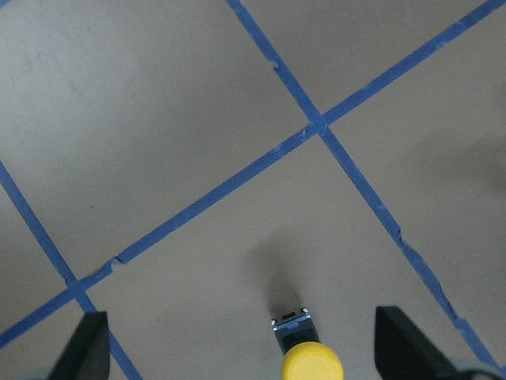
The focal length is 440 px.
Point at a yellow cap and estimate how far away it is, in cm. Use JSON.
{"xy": [312, 366], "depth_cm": 27.7}
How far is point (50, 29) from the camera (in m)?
0.374
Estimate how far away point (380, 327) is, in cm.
14.1
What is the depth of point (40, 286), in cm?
36.8
